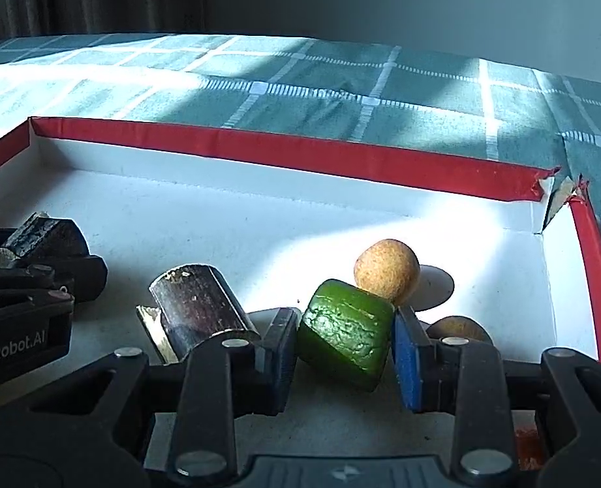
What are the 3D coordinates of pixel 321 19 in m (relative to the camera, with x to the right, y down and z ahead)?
(0.042, -0.523, 1.058)

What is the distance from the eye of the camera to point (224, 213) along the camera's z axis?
25.0 cm

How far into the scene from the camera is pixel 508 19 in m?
0.853

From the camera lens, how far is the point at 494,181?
226 millimetres

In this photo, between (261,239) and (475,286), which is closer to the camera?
(475,286)

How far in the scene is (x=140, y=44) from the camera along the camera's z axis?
0.500m

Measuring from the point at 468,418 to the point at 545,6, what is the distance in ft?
3.270

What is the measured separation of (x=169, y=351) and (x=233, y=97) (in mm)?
265

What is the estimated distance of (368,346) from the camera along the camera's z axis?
13.6 cm

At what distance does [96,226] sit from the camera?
24.4cm

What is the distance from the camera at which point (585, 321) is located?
0.558 ft

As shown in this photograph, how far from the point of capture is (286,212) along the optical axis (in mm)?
249

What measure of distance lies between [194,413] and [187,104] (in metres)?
0.329

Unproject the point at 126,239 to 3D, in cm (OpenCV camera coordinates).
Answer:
(-8.8, -0.1, 23.6)

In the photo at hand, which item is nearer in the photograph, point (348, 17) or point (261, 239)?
point (261, 239)

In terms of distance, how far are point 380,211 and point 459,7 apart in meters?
0.852

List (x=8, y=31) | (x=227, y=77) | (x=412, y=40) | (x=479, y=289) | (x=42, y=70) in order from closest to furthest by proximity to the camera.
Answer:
(x=479, y=289) < (x=227, y=77) < (x=42, y=70) < (x=8, y=31) < (x=412, y=40)

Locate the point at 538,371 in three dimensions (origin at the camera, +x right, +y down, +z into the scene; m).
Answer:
(0.047, 0.026, 0.087)

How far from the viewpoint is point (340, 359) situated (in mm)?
138

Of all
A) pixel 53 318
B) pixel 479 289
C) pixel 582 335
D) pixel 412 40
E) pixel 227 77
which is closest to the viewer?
pixel 53 318

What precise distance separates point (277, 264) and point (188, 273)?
0.200 ft

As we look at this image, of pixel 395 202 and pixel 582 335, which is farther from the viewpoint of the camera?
pixel 395 202

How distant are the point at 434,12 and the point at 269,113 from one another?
0.762 m
